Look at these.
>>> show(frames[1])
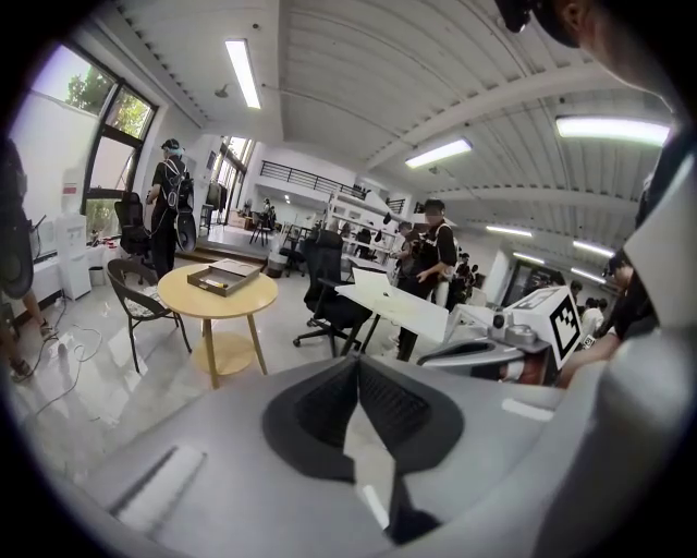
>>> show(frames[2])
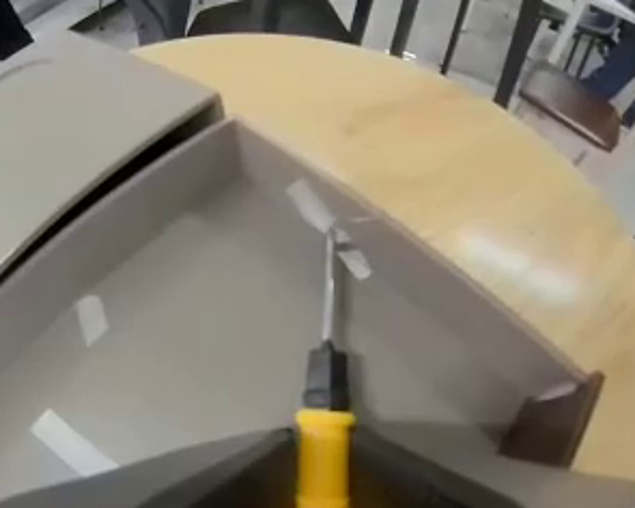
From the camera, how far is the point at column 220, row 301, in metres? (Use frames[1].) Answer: 0.56 m
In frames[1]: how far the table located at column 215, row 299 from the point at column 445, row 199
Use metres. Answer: 4.67 m
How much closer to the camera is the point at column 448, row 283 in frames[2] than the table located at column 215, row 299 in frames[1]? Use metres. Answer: 0.45 m
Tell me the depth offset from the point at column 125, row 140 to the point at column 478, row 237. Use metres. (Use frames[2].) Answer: 0.05 m
